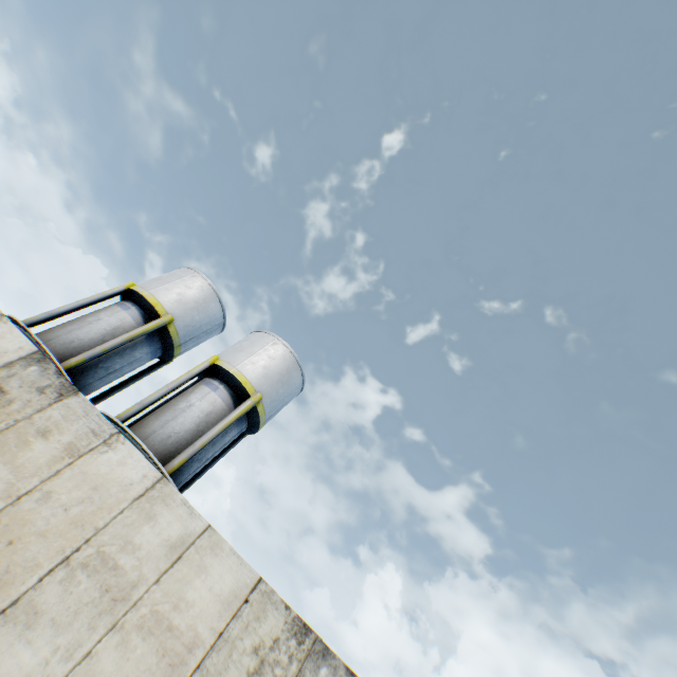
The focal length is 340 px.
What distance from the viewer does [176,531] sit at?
5621 mm

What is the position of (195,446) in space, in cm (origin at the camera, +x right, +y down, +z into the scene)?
(-524, 396, 1238)

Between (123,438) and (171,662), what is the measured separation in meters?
3.50

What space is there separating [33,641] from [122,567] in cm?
110

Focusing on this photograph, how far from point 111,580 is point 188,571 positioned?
105cm

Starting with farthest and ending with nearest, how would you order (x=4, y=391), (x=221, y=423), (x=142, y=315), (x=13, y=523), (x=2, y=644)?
(x=142, y=315) → (x=221, y=423) → (x=4, y=391) → (x=13, y=523) → (x=2, y=644)

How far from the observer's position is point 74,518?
5.29 metres

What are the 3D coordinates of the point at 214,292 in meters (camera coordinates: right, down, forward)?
(-6.55, -2.42, 17.83)

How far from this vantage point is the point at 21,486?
5.32m

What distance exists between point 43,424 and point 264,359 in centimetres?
993

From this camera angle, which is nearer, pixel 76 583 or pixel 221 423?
pixel 76 583

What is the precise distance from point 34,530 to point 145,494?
145 cm

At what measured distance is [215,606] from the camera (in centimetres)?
518

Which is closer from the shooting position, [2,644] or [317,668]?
[2,644]

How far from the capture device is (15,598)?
4543 mm

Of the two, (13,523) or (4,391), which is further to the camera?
(4,391)

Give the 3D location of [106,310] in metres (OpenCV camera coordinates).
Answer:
(-10.42, -1.26, 15.19)

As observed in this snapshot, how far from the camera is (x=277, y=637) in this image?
5195mm

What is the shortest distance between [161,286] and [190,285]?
1348 millimetres

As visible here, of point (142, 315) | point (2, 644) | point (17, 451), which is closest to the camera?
point (2, 644)

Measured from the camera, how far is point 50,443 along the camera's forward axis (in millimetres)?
5816

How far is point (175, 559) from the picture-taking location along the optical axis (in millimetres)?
5387

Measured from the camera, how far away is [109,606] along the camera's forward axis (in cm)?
479
